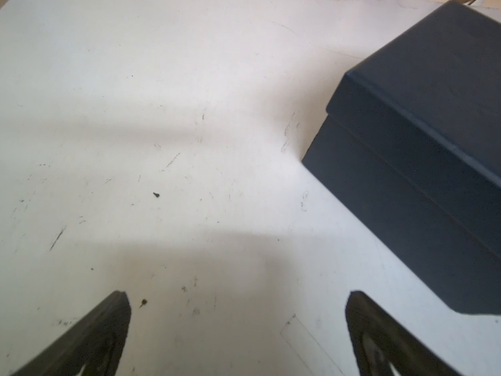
**From the wrist cam's point of view, where is the gift box seen at (455, 151) relative to the gripper's aim, horizontally and vertically?**
Go 0.090 metres right and 0.055 metres up.

**From the fingertips, how far forward (along the gripper axis) is the gift box seen at (455, 151)?**
About 0.024 metres, forward only.

